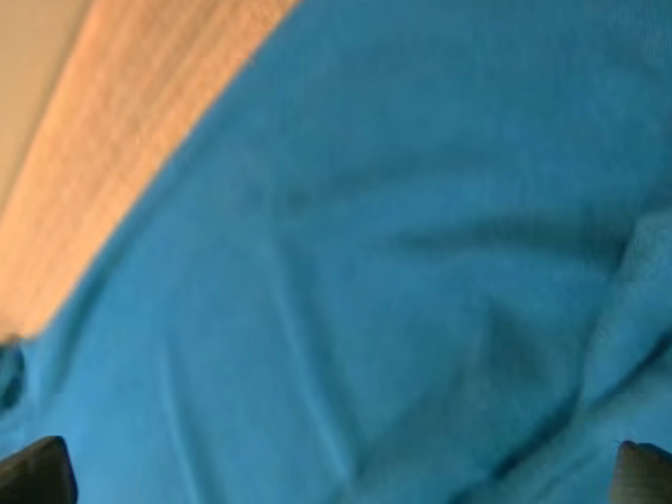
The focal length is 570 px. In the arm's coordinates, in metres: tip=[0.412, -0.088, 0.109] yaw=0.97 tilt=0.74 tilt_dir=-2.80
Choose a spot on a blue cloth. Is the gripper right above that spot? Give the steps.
Blue cloth: at (518, 237)
Where the gripper would land: (568, 358)
Gap right in the picture: about -0.018 m
Gap up in the picture: about 0.040 m
Picture right, in the arm's axes = (cos(yaw), sin(yaw)) = (cos(0.97), sin(0.97)) = (0.565, 0.825)
Picture up, in the arm's axes = (-sin(yaw), cos(yaw)) = (-0.825, 0.565)
Move = gap right * picture right + gap up * picture up = -0.018 * (0.565, 0.825) + 0.040 * (-0.825, 0.565) = (-0.043, 0.008) m
Target = tip + move = (0.412, -0.088) + (-0.043, 0.008) = (0.369, -0.080) m
Length of the move = sqrt((-0.043)^2 + 0.008^2) = 0.044 m
Lined up (within 0.02 m)? 0.044 >= 0.02, so no
